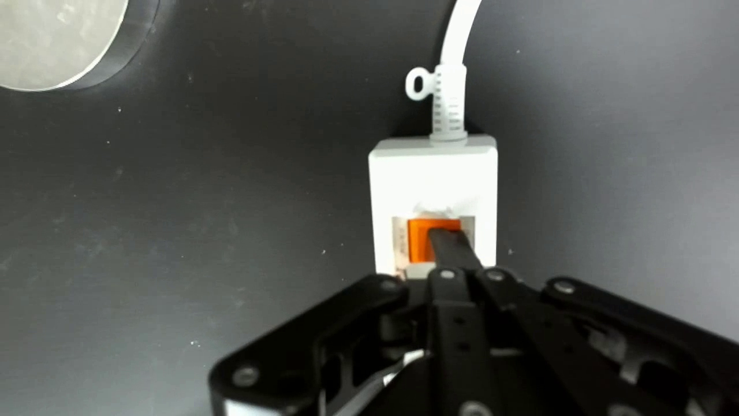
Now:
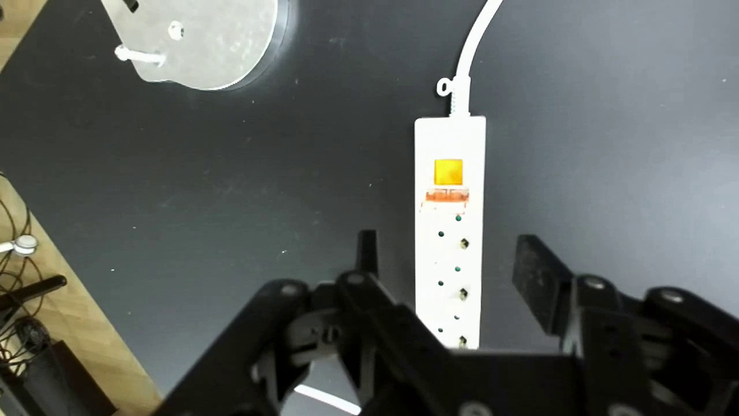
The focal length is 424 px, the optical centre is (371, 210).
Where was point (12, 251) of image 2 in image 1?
out of view
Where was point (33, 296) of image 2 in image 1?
out of view
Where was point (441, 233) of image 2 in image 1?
hidden
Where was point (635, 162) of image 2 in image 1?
out of view
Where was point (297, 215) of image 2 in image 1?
[208, 291]
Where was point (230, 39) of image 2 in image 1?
[55, 0]
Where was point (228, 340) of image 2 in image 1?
on the gripper
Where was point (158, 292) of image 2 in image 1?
[15, 385]
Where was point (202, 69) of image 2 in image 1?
[15, 54]
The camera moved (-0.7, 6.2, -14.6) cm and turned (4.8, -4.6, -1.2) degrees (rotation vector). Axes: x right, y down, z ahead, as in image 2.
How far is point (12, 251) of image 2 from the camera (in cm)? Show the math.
Match in image 1: out of view, so can't triangulate
Depth ≈ 160.2 cm
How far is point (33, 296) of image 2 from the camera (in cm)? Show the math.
Match in image 1: out of view, so can't triangulate
Depth ≈ 152.5 cm
